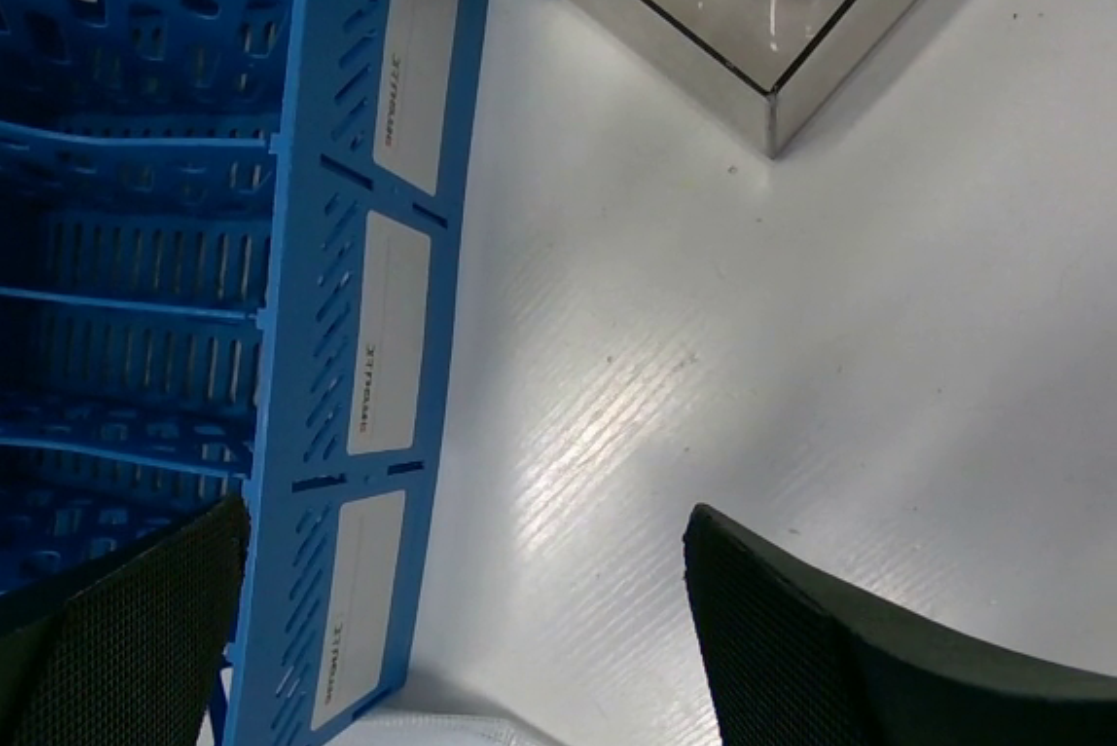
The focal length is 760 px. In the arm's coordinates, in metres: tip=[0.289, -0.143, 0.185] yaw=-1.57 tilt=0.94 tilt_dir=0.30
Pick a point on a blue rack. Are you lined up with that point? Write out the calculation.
Blue rack: at (193, 180)
Spot straight below the gripper: (640, 468)
Error right in the image ≈ -0.152 m
Error up in the image ≈ 0.109 m
Image right, in the arm's axes = (cos(yaw), sin(yaw)) = (cos(-1.57), sin(-1.57)) = (0.001, -1.000)
Image up, in the arm's axes = (-sin(yaw), cos(yaw)) = (1.000, 0.001)
Move = error right * image right + error up * image up = -0.152 * (0.001, -1.000) + 0.109 * (1.000, 0.001) = (0.109, 0.152) m
Goal = tip + move = (0.289, -0.143) + (0.109, 0.152) = (0.398, 0.009) m
Distance to move = sqrt(0.109^2 + 0.152^2) = 0.187 m
Lined up (within 0.02 m)? 0.187 >= 0.02, so no
